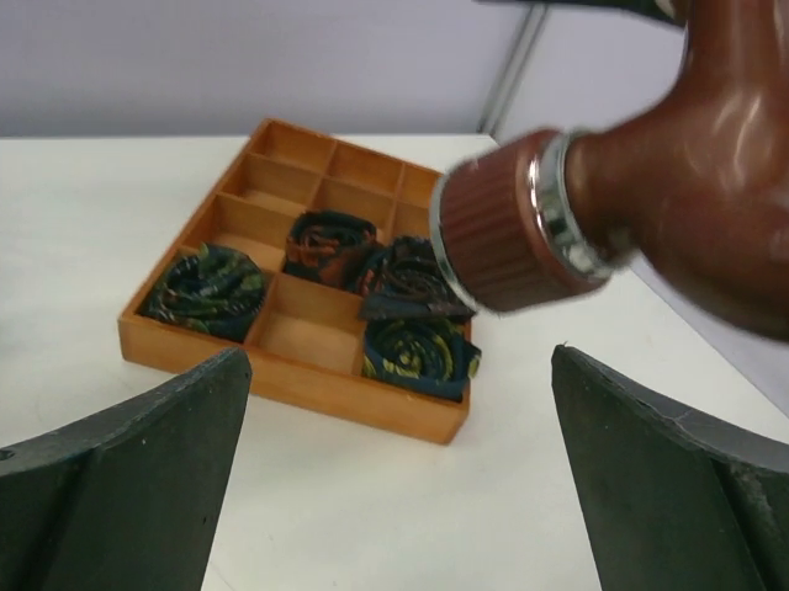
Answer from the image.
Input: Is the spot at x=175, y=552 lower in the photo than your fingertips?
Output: Yes.
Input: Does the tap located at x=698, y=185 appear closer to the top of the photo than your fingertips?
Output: Yes.
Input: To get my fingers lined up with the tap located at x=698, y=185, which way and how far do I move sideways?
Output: 4.7 centimeters to the right.
